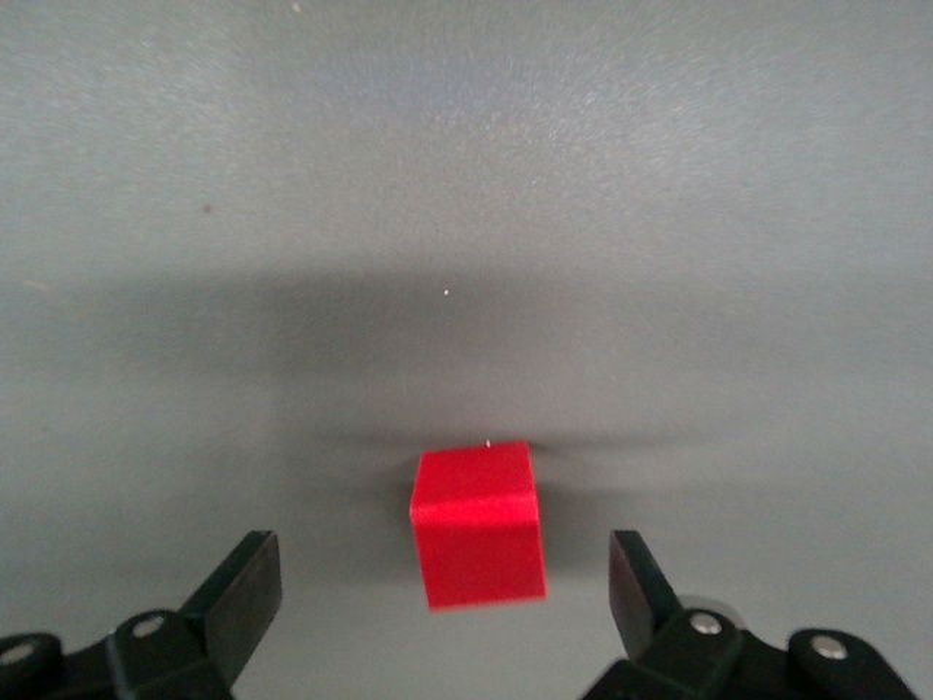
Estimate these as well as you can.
For my lab report, what is the width of the red cube at [474, 499] (mm)? Roughly is fine.
34 mm
